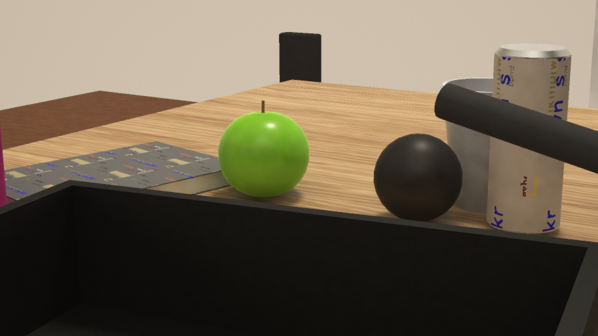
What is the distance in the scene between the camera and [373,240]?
45.9cm

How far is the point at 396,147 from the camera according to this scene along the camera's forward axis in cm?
68.2

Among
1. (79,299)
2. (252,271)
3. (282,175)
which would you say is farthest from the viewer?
(282,175)

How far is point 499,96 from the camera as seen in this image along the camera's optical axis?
2.139 ft

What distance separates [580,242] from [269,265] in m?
0.16

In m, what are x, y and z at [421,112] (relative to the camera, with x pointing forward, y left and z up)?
(1.127, -0.149, 0.068)

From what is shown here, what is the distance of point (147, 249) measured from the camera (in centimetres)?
51.5

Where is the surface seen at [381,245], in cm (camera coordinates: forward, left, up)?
(45.8, -4.1, -3.8)

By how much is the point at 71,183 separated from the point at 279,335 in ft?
0.49

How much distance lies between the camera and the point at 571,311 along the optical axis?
348 millimetres

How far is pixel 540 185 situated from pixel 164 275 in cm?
28.5

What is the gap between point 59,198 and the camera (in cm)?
51.5

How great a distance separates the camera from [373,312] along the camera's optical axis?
0.47 meters

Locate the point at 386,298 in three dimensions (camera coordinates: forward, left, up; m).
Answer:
(0.464, -0.044, -0.065)

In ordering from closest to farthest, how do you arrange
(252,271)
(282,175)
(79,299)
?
(252,271), (79,299), (282,175)

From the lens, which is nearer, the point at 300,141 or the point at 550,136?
the point at 550,136

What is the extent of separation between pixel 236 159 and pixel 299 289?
10.58 inches

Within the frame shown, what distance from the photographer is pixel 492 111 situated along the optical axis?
527 mm

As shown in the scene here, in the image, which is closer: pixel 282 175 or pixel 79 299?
pixel 79 299

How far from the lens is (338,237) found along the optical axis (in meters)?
0.47

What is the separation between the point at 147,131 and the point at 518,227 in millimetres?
496

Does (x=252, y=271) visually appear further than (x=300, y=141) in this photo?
No

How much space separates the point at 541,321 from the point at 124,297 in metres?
0.23
